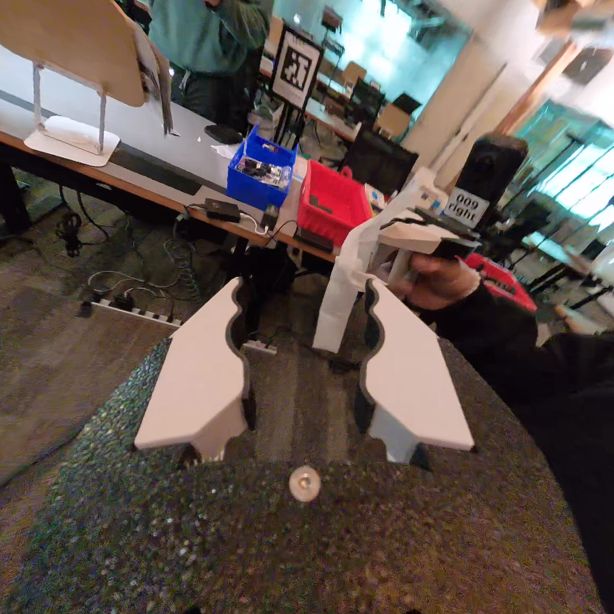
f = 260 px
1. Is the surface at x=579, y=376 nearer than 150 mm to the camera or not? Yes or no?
No
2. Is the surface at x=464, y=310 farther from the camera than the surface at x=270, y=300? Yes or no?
No
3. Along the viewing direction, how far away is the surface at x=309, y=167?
The z-distance from the camera to the surface at x=309, y=167 is 1028 mm.
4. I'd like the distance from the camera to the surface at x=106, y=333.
The camera is separated from the surface at x=106, y=333 by 1147 mm.
